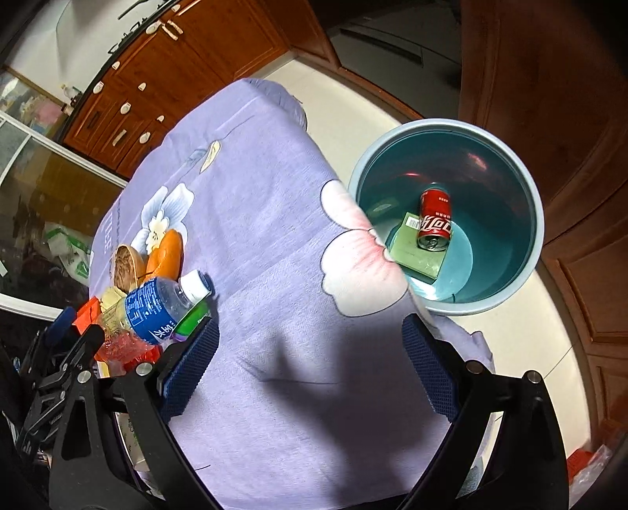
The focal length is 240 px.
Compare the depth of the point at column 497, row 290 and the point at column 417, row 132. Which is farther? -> point at column 417, row 132
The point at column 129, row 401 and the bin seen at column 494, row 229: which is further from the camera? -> bin seen at column 494, row 229
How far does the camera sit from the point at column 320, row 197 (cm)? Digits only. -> 20.8
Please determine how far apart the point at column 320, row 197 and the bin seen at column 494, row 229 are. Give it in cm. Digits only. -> 28.8
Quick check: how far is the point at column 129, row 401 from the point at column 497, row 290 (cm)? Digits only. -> 29.6
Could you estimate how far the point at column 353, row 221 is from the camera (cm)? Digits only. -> 19.1
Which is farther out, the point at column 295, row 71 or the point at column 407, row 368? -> point at column 295, row 71
